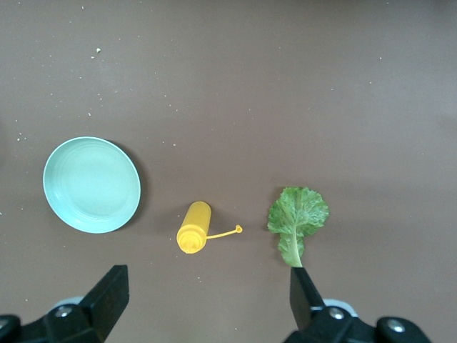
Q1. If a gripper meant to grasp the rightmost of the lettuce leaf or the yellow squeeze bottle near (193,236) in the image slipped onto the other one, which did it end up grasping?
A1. the yellow squeeze bottle

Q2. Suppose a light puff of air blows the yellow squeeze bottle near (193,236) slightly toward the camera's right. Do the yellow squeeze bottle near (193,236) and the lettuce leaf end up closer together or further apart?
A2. closer together

